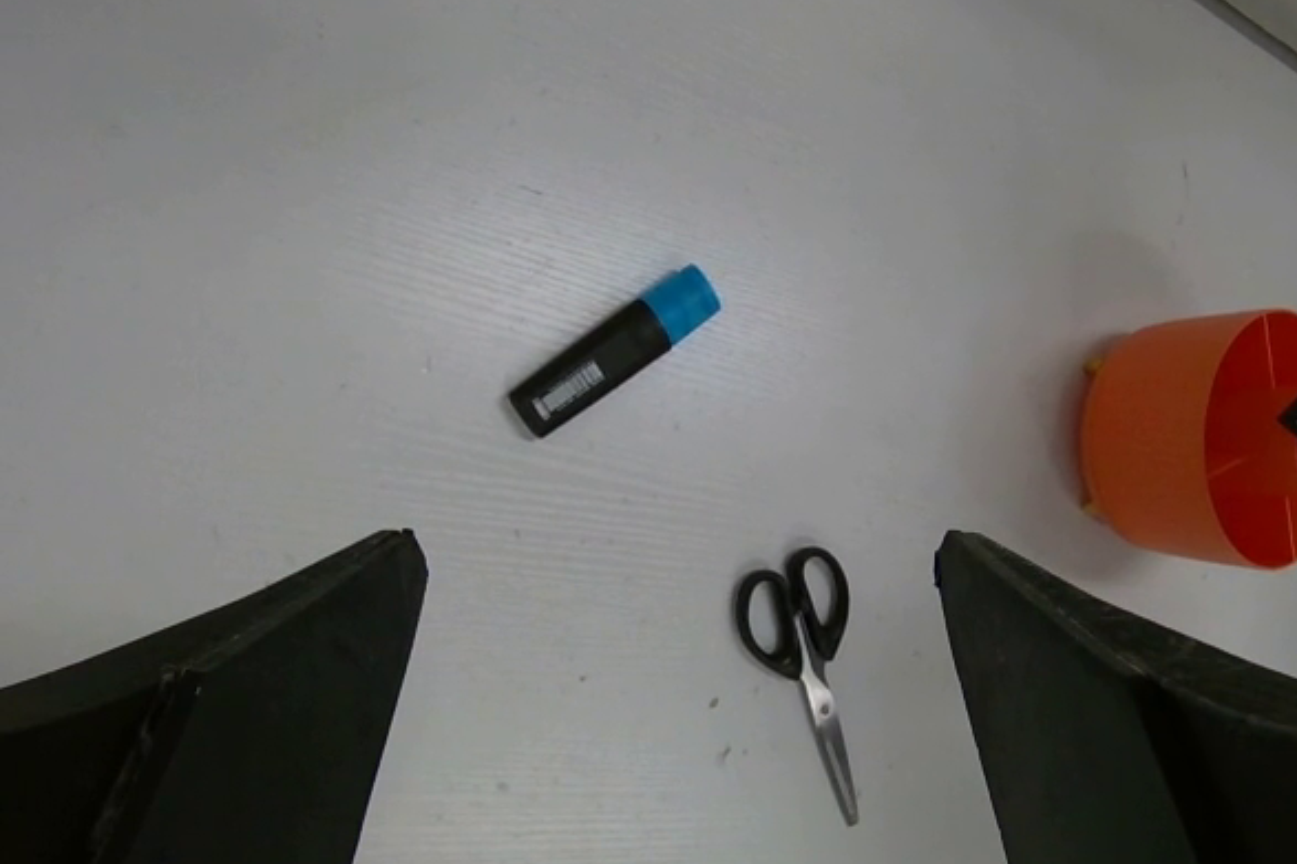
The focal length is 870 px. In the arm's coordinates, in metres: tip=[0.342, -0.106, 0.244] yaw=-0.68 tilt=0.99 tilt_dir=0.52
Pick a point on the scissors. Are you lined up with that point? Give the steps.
Scissors: pixel (805, 652)
Spot straight below the gripper: (427, 497)
Gap right in the image ≈ 0.186 m
Gap up in the image ≈ -0.085 m
Image right, in the arm's axes = (cos(yaw), sin(yaw)) = (cos(-0.68), sin(-0.68)) = (0.778, -0.629)
Image up, in the arm's axes = (-sin(yaw), cos(yaw)) = (0.629, 0.778)
Move = gap right × image right + gap up × image up = 0.186 × (0.778, -0.629) + (-0.085) × (0.629, 0.778) = (0.091, -0.183) m
Goal = tip + move = (0.342, -0.106) + (0.091, -0.183) = (0.433, -0.289) m
Distance to move = √(0.091² + (-0.183)²) = 0.204 m
Lined up (within 0.02 m)? 0.204 ≥ 0.02, so no
